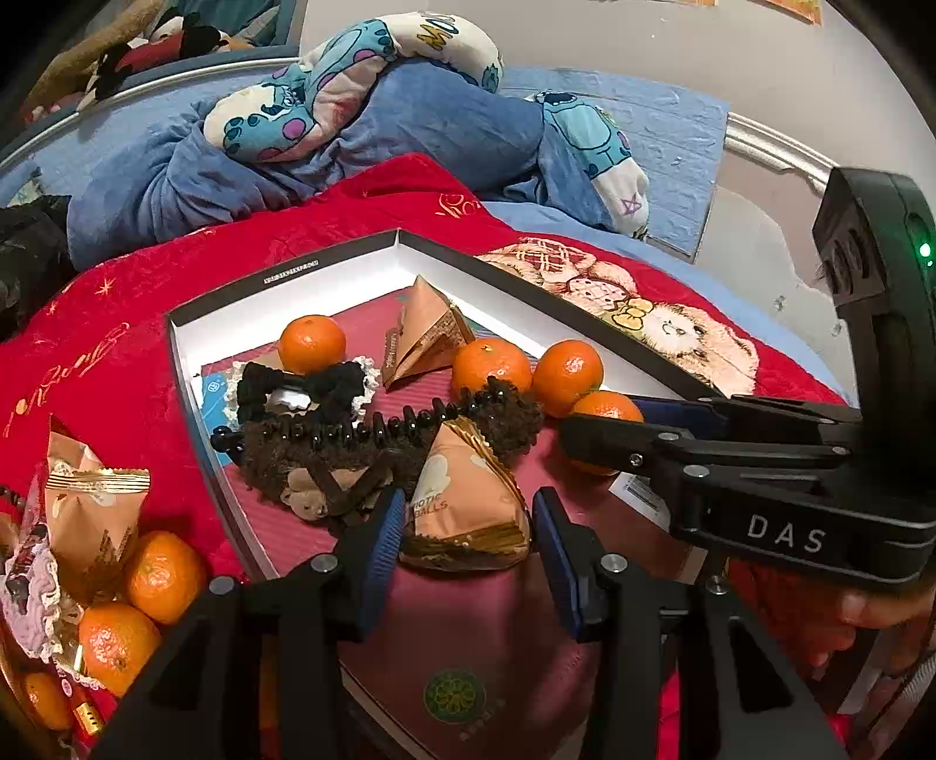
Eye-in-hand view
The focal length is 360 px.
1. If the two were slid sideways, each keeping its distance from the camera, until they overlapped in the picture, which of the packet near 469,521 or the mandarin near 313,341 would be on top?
The packet.
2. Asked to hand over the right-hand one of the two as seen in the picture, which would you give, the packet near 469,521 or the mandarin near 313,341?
The packet.
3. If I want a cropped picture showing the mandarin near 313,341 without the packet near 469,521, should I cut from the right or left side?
Right.
